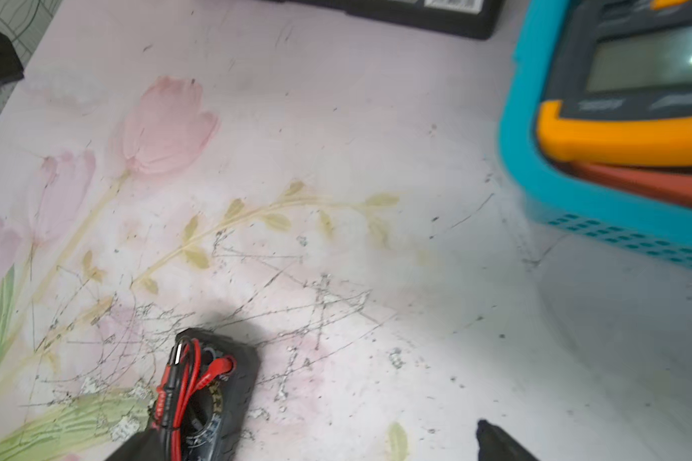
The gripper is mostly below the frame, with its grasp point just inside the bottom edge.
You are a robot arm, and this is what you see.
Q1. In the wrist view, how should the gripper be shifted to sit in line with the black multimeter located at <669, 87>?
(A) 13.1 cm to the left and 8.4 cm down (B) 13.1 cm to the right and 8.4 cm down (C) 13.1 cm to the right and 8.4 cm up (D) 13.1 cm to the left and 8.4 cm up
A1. C

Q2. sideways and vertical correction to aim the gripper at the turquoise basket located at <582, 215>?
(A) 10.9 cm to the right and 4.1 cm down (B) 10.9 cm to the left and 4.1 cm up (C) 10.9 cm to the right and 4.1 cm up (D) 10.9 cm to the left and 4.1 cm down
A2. C

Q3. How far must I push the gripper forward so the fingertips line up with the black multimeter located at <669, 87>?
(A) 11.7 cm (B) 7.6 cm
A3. B

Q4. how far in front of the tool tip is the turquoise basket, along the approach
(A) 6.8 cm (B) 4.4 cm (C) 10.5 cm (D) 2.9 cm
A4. A

